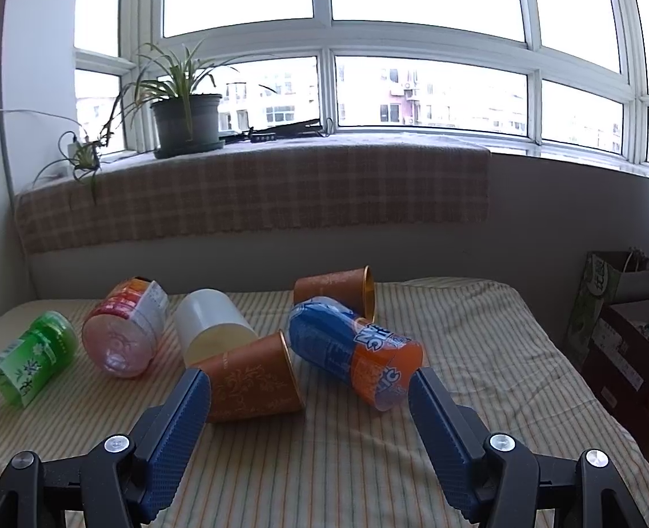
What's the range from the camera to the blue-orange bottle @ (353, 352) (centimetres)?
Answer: I'd say 28.0 centimetres.
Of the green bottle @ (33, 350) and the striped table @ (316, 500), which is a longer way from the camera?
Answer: The green bottle, it's more distant.
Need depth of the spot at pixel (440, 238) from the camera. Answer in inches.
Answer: About 23.3 inches.
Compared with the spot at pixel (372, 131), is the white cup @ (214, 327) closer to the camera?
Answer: Yes
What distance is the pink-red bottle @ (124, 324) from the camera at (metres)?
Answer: It's 0.295 metres away.
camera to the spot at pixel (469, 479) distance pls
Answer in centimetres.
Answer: 6.4 centimetres or so.
